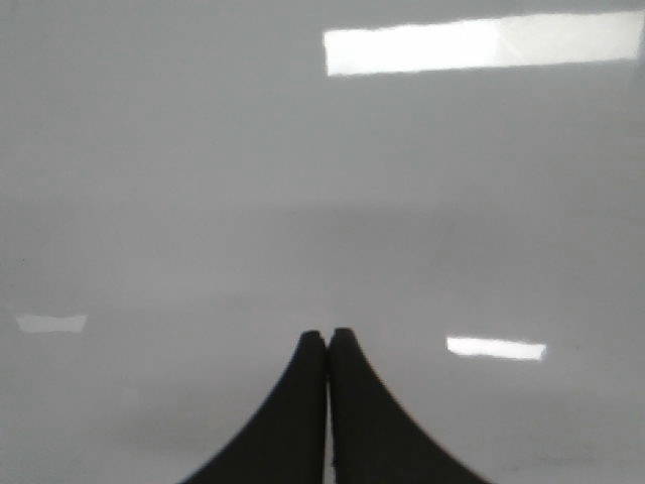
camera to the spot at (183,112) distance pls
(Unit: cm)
20.8 cm
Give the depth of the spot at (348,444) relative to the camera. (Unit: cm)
7.0 cm
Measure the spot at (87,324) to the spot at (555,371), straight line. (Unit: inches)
7.1 in
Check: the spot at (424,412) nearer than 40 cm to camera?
yep
